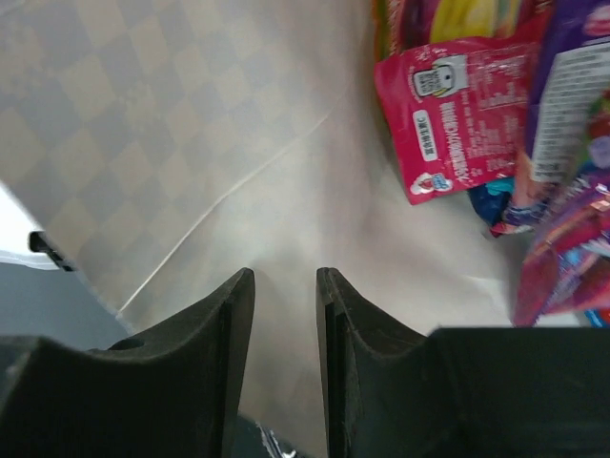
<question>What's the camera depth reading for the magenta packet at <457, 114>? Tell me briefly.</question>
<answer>202 millimetres or so.</answer>
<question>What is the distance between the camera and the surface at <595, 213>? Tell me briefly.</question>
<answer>I'd say 162 millimetres.</answer>
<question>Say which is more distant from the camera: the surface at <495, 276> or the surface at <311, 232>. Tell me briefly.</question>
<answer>That would be the surface at <495, 276>.</answer>
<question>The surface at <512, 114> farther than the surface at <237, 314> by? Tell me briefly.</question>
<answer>About 74 millimetres.</answer>
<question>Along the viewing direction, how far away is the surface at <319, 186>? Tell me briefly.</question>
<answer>Roughly 187 millimetres from the viewpoint.</answer>
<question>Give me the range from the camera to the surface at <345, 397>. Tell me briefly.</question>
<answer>About 95 millimetres.</answer>
